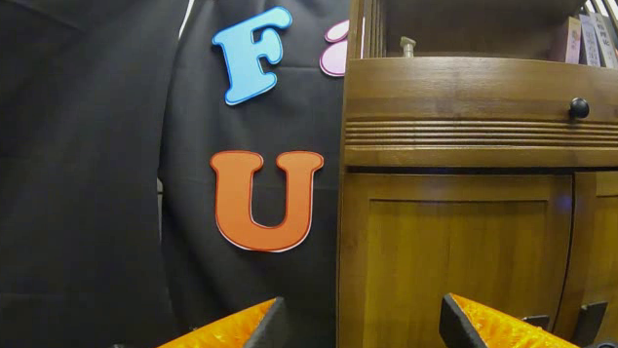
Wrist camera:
[request] What depth does the camera see point (252, 155) at in mm? Digits only.
[reply] 771
[request] With point (598, 290) as zero, what's the depth of point (323, 310) in mm? Digits only.
[reply] 495
[request] Is it point (544, 135) or point (298, 18) that's farther from the camera?
[reply] point (298, 18)
[request] which one is more distant point (599, 69) or point (239, 277)
[reply] point (239, 277)
[request] What's the straight distance from point (298, 18) over to point (252, 155) in mm? Digits only.
[reply] 470
